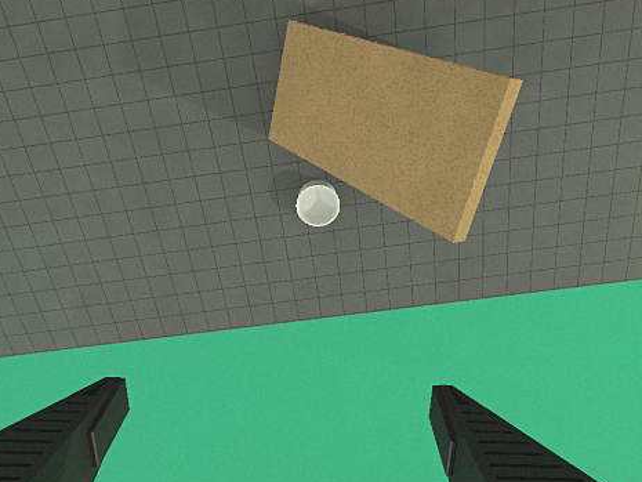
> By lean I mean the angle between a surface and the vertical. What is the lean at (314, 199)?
90°
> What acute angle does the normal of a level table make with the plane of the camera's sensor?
66°
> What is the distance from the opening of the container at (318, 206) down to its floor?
1.8 centimeters
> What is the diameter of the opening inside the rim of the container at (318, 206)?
4.4 centimeters
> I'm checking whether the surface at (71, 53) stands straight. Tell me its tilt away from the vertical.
90°
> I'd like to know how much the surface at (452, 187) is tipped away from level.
53°
